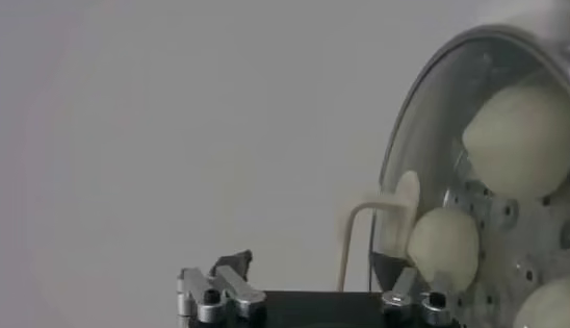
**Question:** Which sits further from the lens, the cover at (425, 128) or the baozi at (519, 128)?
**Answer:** cover

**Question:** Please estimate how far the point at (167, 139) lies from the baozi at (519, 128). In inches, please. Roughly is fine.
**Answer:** 17

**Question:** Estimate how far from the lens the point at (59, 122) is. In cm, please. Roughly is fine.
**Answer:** 50

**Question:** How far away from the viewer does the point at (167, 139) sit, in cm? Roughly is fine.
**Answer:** 51

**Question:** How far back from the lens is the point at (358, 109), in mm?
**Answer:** 500

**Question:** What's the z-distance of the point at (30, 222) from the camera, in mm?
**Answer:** 525

